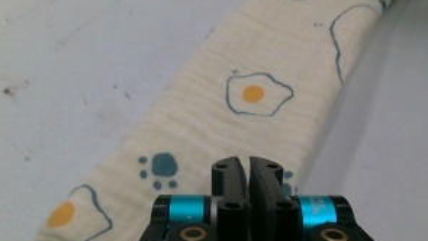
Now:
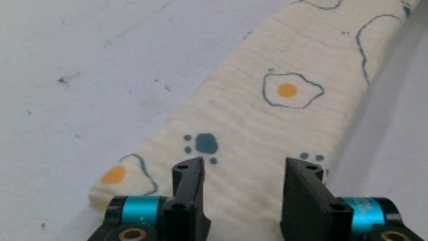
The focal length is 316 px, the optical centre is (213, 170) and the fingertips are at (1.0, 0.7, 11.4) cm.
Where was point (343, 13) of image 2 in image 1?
[315, 3]
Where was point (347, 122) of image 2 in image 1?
[318, 129]
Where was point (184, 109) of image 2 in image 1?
[139, 126]
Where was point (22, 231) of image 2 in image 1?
out of view
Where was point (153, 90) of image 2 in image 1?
[111, 99]
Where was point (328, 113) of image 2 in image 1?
[298, 120]
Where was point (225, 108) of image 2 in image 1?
[185, 121]
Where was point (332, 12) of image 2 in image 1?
[304, 2]
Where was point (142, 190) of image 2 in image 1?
[94, 229]
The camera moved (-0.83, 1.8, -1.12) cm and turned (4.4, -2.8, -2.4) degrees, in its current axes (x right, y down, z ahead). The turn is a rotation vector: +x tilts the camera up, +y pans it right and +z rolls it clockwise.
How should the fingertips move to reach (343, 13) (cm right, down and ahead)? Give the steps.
In image 1: (315, 3)
Lens distortion: small
Without the rotation = (315, 3) rotated by (-4.4, 2.8, 2.4) degrees = (335, 35)
Shift in y = 35 - 13 = 22 px
Pixels from centre = 35 - 170 = -135 px
Depth = (focal length × move down - pixels from centre × move ahead) / shift = (316 × 1.8 - (-135) × (-1.12)) / 22 = (568.8 - 151.2) / 22 = 417.6 / 22 = 19.0 cm
Right of the camera = (x - centre x) × depth / focal length = (343 - 213) × 19.0 / 316 = 7.8 cm
Down from the camera = (y - centre y) × depth / focal length = (13 - 170) × 19.0 / 316 = -9.4 cm
From the fingertips = (right, down, depth) - fingertips = (7.8, -9.4, 19.0) - (1.0, 0.7, 11.4) = (6.8, -10.1, 7.6) cm
Is that point where the fingertips would close? no
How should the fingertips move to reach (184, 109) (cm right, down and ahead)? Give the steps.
In image 1: (139, 126)
Lens distortion: small
Without the rotation = (139, 126) rotated by (-4.4, 2.8, 2.4) degrees = (157, 148)
Shift in y = 148 - 109 = 39 px
Pixels from centre = 148 - 170 = -22 px
Depth = (focal length × move down - pixels from centre × move ahead) / shift = (316 × 1.8 - (-22) × (-1.12)) / 39 = (568.8 - 24.64) / 39 = 544.16 / 39 = 14.0 cm
Right of the camera = (x - centre x) × depth / focal length = (184 - 213) × 14.0 / 316 = -1.3 cm
Down from the camera = (y - centre y) × depth / focal length = (109 - 170) × 14.0 / 316 = -2.7 cm
From the fingertips = (right, down, depth) - fingertips = (-1.3, -2.7, 14.0) - (1.0, 0.7, 11.4) = (-2.3, -3.4, 2.6) cm
Is that point where the fingertips would close? no
